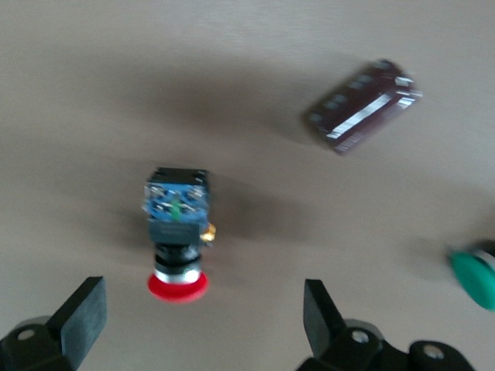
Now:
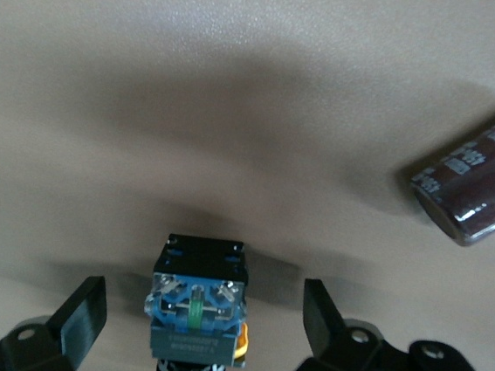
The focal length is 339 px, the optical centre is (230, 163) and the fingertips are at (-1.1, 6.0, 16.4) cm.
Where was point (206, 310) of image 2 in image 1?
[182, 207]
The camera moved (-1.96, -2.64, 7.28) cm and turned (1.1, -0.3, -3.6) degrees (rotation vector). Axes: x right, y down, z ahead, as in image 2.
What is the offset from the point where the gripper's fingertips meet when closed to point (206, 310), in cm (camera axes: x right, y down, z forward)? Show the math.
Same point in image 1: (182, 207)
Lens distortion: small
Without the rotation = (182, 207) rotated by (-1.1, 0.3, 3.6) degrees = (181, 211)
Disparity in y = 211 - 310 = -99 px
Pixels from centre = 211 - 163 = 48 px
Depth = (focal length * move down - pixels from centre * move ahead) / disparity = (339 * (-2.64) - 48 * 7.28) / (-99) = (-894.96 - 349.44) / (-99) = -1244.4 / (-99) = 12.6 cm
Right of the camera = (x - centre x) * depth / focal length = (206 - 230) * 12.6 / 339 = -0.9 cm
Down from the camera = (y - centre y) * depth / focal length = (310 - 163) * 12.6 / 339 = 5.5 cm
From the fingertips = (right, down, depth) - fingertips = (-0.9, 5.5, 12.6) - (-1.1, 6.0, 16.4) = (0.2, -0.5, -3.8) cm
Between the fingers? maybe
